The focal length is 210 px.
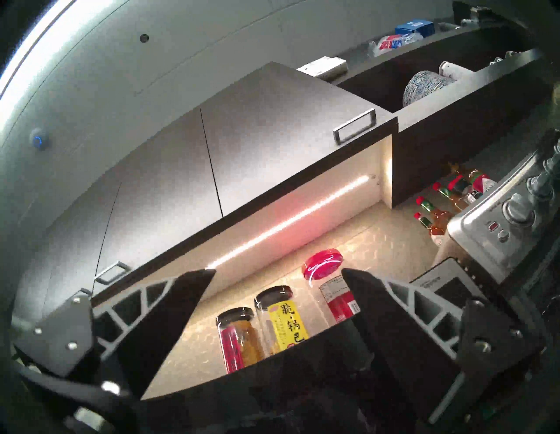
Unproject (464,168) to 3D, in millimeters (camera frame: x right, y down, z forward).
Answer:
(499, -127, 502)

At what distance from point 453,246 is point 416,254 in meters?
0.378

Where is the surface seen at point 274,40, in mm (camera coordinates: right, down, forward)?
(-36, -1359, 1481)

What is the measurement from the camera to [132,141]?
64.01 inches

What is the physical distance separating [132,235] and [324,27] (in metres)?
2.012

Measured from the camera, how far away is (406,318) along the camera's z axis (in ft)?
0.224

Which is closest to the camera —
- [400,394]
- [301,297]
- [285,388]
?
[400,394]

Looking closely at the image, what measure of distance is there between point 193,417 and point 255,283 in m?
0.533

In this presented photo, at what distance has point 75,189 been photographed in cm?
166.8

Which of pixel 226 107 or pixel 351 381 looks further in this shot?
pixel 226 107

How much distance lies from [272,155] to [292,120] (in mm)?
146

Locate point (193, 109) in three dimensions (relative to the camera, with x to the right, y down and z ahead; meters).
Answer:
(-0.444, -0.553, 1.053)

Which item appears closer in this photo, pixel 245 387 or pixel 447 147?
pixel 245 387

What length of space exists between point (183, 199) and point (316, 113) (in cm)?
44.1

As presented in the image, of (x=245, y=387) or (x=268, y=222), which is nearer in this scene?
(x=245, y=387)

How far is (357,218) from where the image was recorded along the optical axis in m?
0.732

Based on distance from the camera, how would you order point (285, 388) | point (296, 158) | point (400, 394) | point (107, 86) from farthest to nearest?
1. point (107, 86)
2. point (296, 158)
3. point (285, 388)
4. point (400, 394)

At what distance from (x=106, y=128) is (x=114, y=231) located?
1.405m

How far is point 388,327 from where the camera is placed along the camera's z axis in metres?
0.077

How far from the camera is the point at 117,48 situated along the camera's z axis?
1.159 metres

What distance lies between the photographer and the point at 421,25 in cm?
83.1

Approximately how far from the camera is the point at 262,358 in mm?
442

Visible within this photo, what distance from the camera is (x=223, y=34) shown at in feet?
4.430
